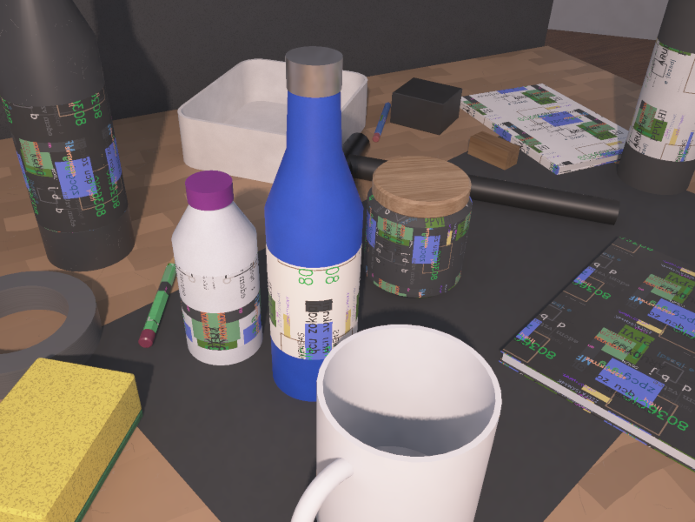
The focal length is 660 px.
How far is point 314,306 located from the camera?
406 millimetres

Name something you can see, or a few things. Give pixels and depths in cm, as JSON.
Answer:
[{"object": "jar", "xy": [417, 226], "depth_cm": 50.3}, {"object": "book", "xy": [549, 127], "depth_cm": 81.4}, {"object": "block", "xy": [493, 150], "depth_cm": 74.1}, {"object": "pen", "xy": [381, 122], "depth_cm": 81.6}]

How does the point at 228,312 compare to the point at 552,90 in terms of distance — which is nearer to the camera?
the point at 228,312

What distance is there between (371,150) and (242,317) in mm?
366

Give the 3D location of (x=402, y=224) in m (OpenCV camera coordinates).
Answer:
(0.042, -0.028, 0.505)

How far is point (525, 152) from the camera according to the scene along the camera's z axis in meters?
0.777

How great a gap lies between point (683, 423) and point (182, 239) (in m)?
0.352

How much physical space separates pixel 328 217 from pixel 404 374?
4.00 inches

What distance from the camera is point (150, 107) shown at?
2.790 ft

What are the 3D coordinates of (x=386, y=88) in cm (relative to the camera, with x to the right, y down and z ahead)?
(5.5, -24.3, 93.0)

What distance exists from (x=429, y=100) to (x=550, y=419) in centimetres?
45.9

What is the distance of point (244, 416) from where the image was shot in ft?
1.456

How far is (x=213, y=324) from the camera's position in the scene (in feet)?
1.502

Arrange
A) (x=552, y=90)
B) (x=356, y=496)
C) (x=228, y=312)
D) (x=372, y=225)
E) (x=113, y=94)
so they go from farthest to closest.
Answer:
(x=552, y=90) > (x=113, y=94) > (x=372, y=225) > (x=228, y=312) > (x=356, y=496)

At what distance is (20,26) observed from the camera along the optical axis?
1.487 ft

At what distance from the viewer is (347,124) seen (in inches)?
29.43

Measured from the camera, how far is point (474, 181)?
2.194 feet

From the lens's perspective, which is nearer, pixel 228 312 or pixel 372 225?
pixel 228 312
